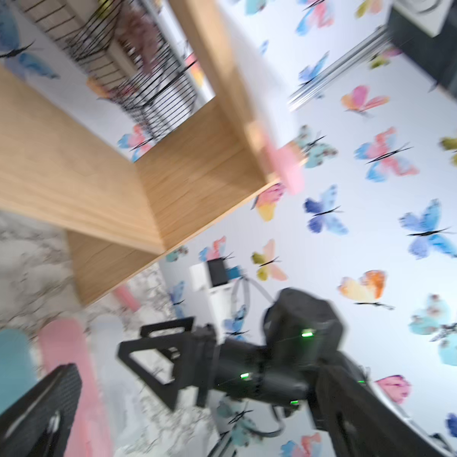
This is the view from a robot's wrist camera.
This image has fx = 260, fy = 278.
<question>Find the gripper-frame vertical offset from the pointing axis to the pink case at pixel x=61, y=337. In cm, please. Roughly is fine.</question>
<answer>down by 26cm</answer>
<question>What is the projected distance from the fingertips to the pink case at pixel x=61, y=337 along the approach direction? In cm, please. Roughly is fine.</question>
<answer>25cm</answer>
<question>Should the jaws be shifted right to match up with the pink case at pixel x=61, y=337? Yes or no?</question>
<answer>no</answer>
